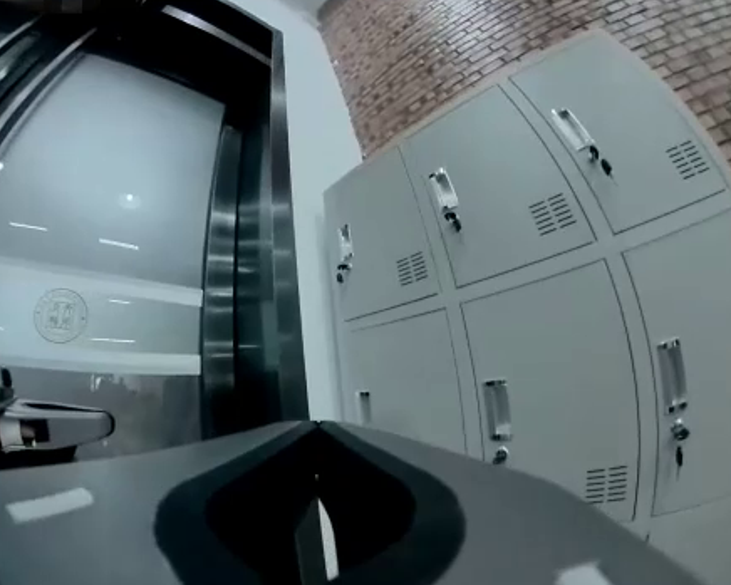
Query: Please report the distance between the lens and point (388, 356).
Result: 56.4 cm
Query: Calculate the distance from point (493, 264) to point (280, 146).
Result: 75.5 cm
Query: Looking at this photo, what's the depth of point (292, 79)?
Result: 104.5 cm
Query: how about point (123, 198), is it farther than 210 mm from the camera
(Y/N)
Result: Y
